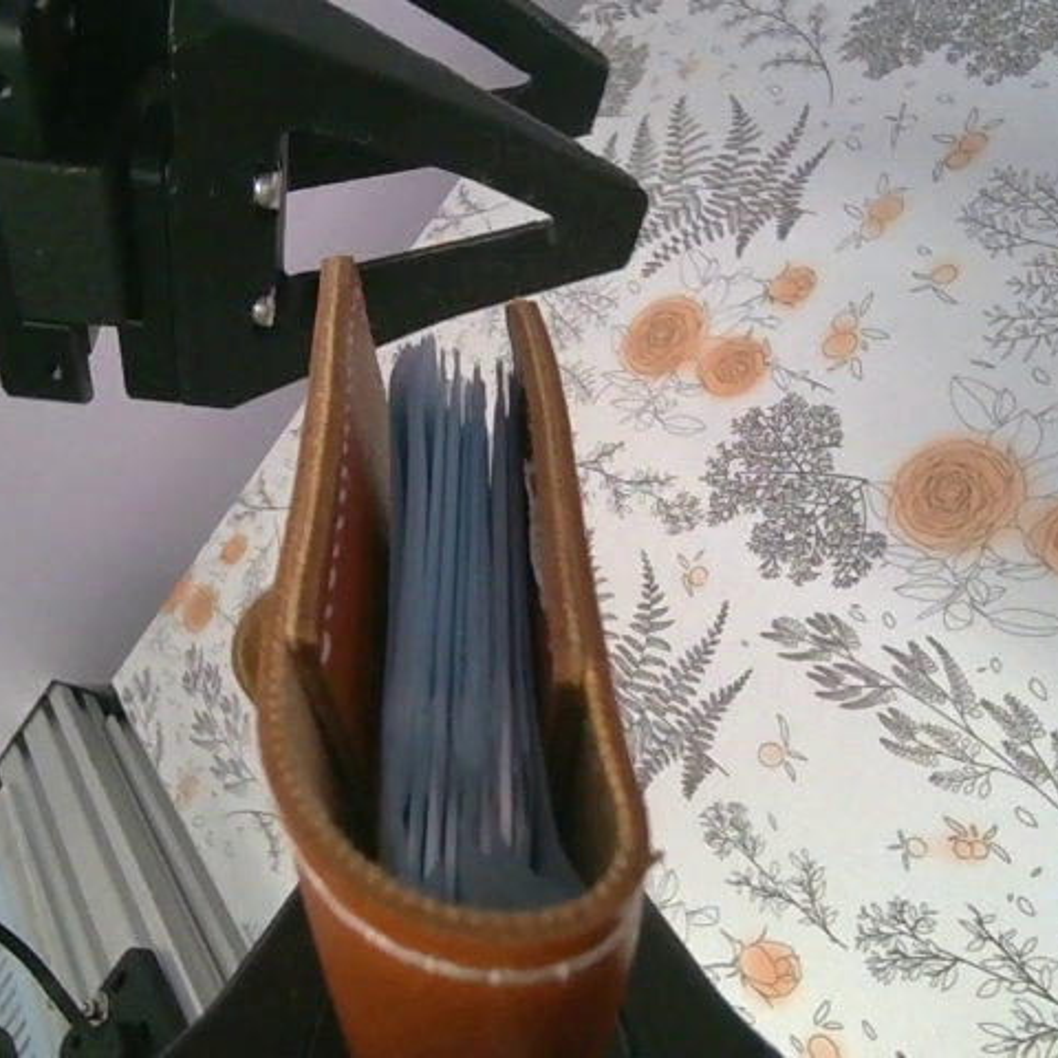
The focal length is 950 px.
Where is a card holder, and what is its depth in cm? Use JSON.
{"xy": [472, 953], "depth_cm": 4.7}
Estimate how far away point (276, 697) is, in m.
0.05
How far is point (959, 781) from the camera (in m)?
0.28
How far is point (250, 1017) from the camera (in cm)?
5.8
